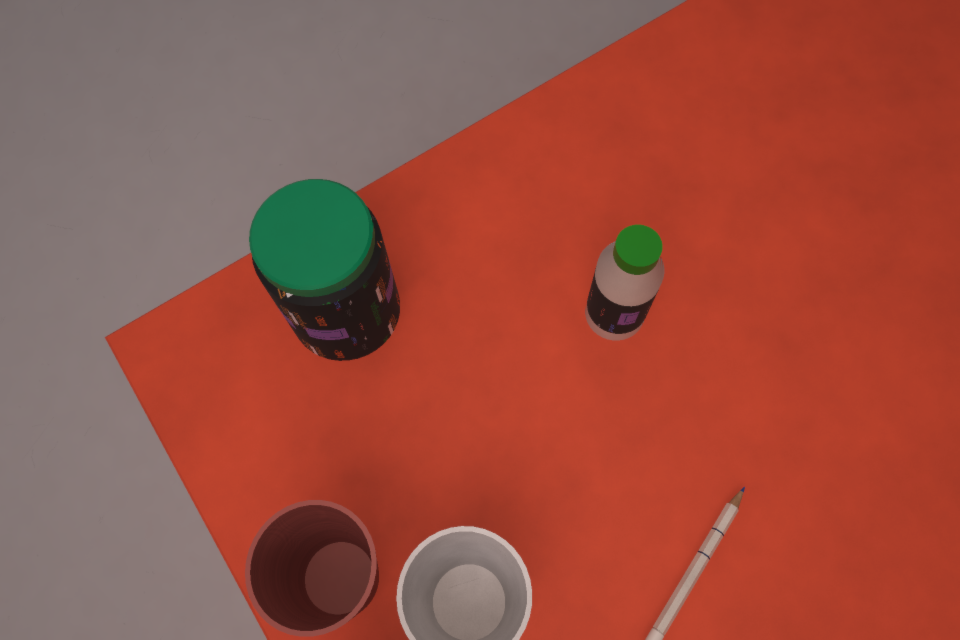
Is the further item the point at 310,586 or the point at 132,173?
the point at 132,173

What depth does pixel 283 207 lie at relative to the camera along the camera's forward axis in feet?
1.74

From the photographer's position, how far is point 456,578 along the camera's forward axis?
576 mm

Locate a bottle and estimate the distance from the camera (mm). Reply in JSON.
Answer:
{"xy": [625, 283], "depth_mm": 554}

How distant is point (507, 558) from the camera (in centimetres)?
51.3

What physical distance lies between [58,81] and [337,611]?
127.3 cm

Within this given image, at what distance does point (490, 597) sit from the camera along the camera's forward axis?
1.874 feet

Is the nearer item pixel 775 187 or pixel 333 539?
pixel 333 539

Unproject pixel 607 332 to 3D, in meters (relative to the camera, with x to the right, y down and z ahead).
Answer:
(0.096, 0.009, 0.628)

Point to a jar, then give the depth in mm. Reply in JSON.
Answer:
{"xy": [326, 268], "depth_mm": 515}

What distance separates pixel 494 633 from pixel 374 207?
0.34m

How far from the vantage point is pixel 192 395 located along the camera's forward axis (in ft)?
2.07

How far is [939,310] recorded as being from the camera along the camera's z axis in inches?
25.34

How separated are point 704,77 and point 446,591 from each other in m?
0.47

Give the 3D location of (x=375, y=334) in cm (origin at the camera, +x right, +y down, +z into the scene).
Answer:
(-7.6, 1.1, 60.9)

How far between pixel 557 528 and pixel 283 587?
19.0 cm

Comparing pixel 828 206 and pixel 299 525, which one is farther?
pixel 828 206

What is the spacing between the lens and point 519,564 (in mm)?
493

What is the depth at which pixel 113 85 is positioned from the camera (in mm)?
1471
